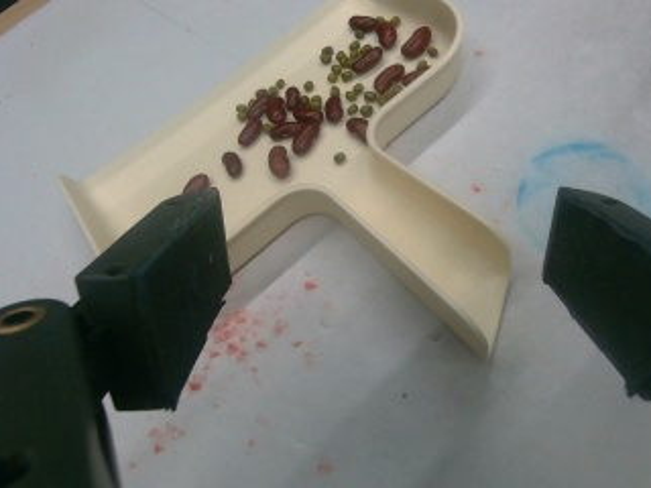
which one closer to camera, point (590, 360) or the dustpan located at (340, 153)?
point (590, 360)

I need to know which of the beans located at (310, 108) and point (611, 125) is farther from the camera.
the beans located at (310, 108)

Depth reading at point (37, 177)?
approx. 24.2 centimetres

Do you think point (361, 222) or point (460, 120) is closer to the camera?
point (361, 222)

